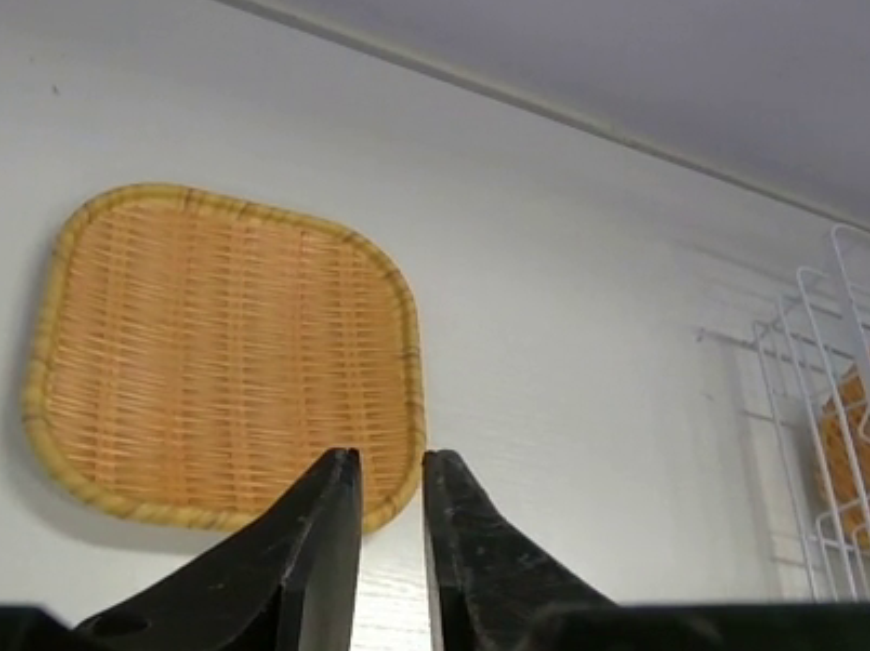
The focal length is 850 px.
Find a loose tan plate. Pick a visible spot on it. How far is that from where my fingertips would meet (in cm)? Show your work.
Where the fingertips would meet: at (388, 463), depth ≈ 14.9 cm
Loose tan plate: at (226, 360), depth ≈ 41.6 cm
Forward = object depth − fingertip depth = 41.6 − 14.9 = 26.7 cm
Right of the fingertips ≈ -9.0 cm
Down from the fingertips ≈ -2.2 cm
Straight-line distance = √(forward² + right² + down²) = √(26.7² + (-9.0)² + (-2.2)²) = 28.3 cm
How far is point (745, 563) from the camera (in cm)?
52.2
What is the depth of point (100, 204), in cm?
43.2
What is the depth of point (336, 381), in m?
0.439
